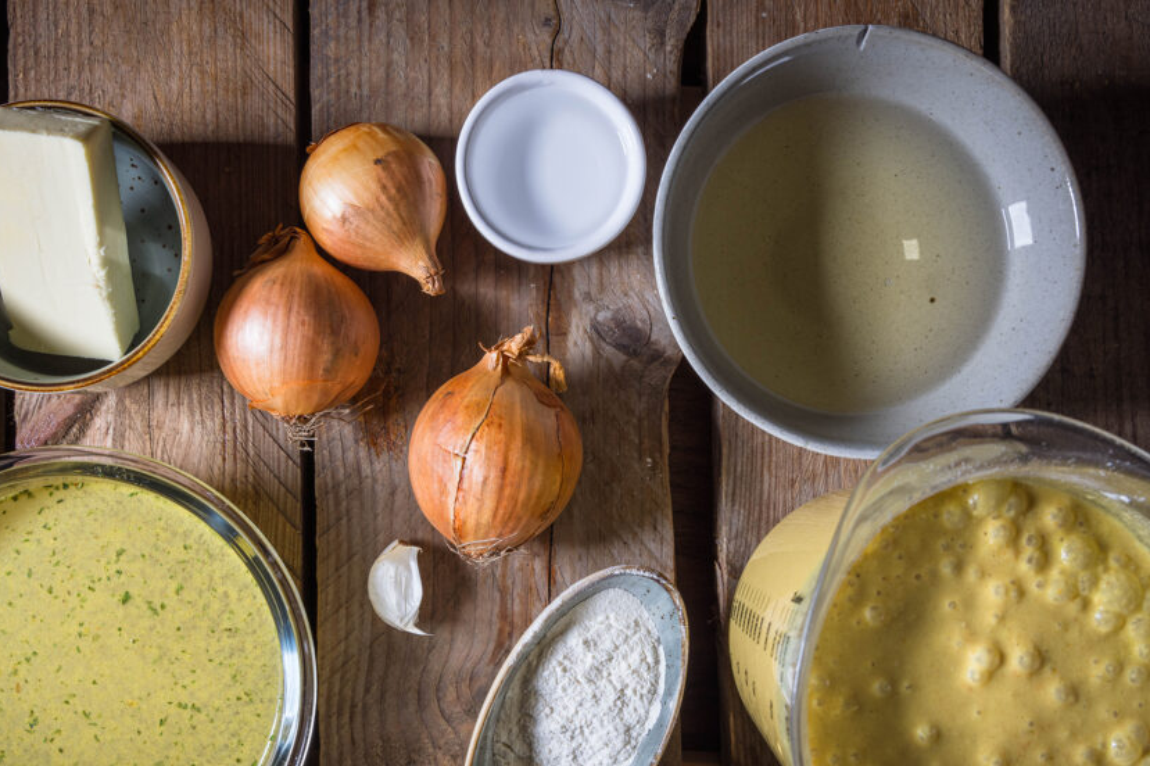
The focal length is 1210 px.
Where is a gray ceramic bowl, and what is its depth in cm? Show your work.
Location: (991, 150)
Endpoints: (676, 142), (1077, 287)
Size in the image = √((1077 - 676)² + (287 - 142)²) = 426 px
Real size ≈ 15.1 cm
Depth = focal length × real size / size in the image = 1210 × 15.1 / 426 = 42.9 cm
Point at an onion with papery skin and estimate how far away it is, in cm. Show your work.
Location: (494, 451)
Endpoints: (468, 557), (527, 326)
Size in the image = √((527 - 468)² + (557 - 326)²) = 238 px
Real size ≈ 8.4 cm
Depth = focal length × real size / size in the image = 1210 × 8.4 / 238 = 42.7 cm
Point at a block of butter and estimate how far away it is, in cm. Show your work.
Location: (56, 231)
Endpoints: (22, 108), (93, 358)
Size in the image = √((93 - 22)² + (358 - 108)²) = 260 px
Real size ≈ 9.0 cm
Depth = focal length × real size / size in the image = 1210 × 9.0 / 260 = 41.9 cm
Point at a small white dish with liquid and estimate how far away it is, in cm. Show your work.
Location: (550, 167)
Endpoints: (536, 71), (565, 261)
Size in the image = √((565 - 536)² + (261 - 71)²) = 192 px
Real size ≈ 7.2 cm
Depth = focal length × real size / size in the image = 1210 × 7.2 / 192 = 45.4 cm
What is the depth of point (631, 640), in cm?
43.6
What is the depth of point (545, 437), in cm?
42.6
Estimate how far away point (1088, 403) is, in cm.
46.0
